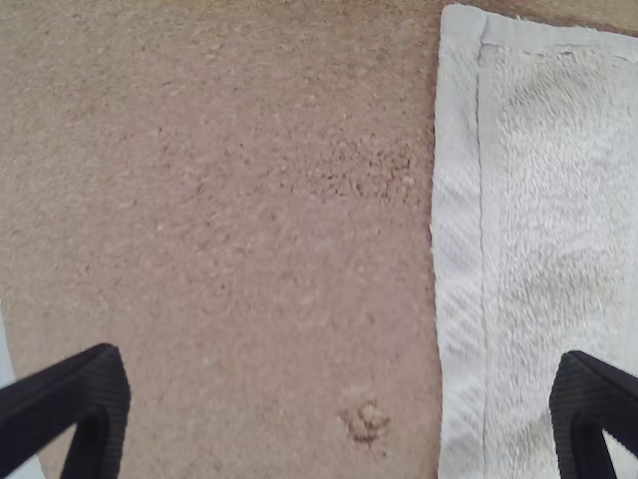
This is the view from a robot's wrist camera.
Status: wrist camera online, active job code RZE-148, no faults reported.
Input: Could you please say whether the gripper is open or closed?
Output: The gripper is open.
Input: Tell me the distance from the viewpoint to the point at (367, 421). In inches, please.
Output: 6.2
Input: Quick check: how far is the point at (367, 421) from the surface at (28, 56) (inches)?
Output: 6.3
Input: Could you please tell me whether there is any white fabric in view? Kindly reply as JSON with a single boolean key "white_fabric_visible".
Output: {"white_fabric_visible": true}
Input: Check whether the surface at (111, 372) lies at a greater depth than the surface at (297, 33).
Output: no
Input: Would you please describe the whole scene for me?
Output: The view looks down on a brownish, speckled surface with a few rough, darker marks on it. A white, textured cloth with a stitched hem lies along the right side. Dark gripper fingers show at the lower left and lower right, and a strip of something pale is visible at the left edge.
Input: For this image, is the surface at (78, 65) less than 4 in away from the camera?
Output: no
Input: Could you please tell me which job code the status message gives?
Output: The job code is RZE-148.
